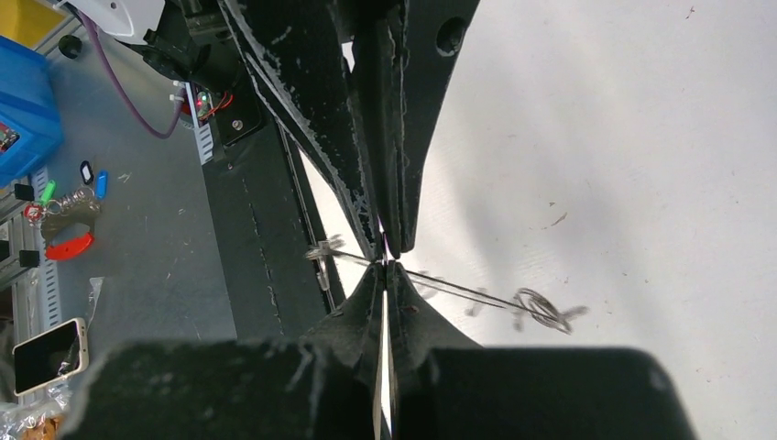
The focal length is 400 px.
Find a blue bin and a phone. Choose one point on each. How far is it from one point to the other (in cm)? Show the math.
Blue bin: at (23, 101), depth: about 64.8 cm
Phone: at (46, 353), depth: about 60.3 cm
Gap across the image: about 40.9 cm
Depth gap = 64.8 - 60.3 = 4.5 cm
Total distance = sqrt(gap across the image^2 + depth gap^2) = sqrt(40.9^2 + 4.5^2) = 41.1 cm
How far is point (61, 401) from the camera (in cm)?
57.7
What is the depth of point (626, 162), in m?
0.352
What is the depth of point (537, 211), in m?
0.375
